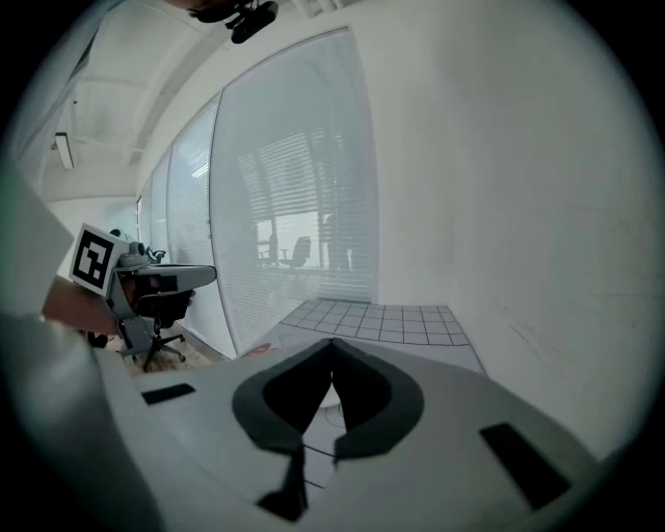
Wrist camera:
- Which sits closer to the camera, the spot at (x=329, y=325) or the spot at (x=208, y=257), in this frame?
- the spot at (x=329, y=325)
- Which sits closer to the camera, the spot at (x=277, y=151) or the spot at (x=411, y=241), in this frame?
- the spot at (x=411, y=241)
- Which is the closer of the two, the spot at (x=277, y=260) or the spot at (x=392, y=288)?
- the spot at (x=392, y=288)
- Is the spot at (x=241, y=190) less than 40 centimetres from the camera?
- nope
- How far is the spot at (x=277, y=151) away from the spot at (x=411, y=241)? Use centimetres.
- ~73.5 centimetres
